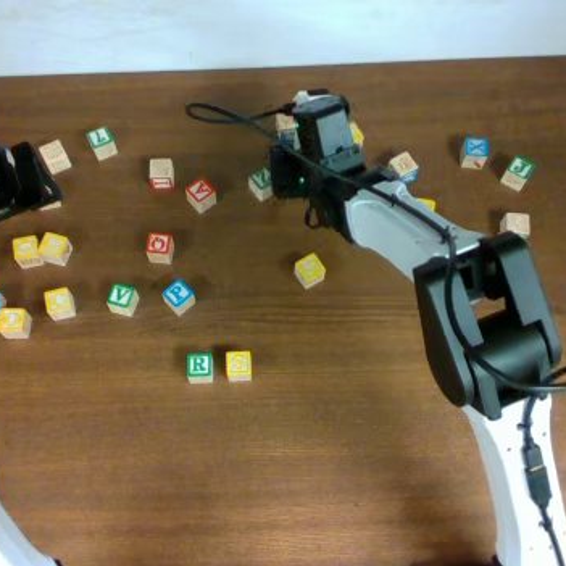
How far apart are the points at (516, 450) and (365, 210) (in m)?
0.265
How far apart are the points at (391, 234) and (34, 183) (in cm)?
34.2
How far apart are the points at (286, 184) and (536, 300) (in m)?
0.418
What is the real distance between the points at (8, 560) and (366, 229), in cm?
44.2
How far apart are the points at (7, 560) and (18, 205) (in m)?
0.313
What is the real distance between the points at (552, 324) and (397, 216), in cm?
17.2
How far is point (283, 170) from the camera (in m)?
0.930
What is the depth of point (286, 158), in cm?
92.6
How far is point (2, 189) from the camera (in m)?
0.686
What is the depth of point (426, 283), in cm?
58.7
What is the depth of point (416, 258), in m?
0.646
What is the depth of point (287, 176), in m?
0.935
